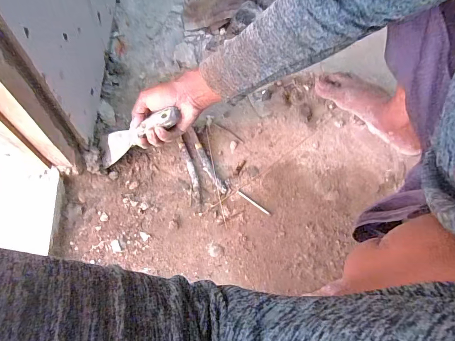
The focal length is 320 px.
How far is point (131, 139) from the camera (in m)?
0.547
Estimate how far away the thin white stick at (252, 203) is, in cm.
59.1
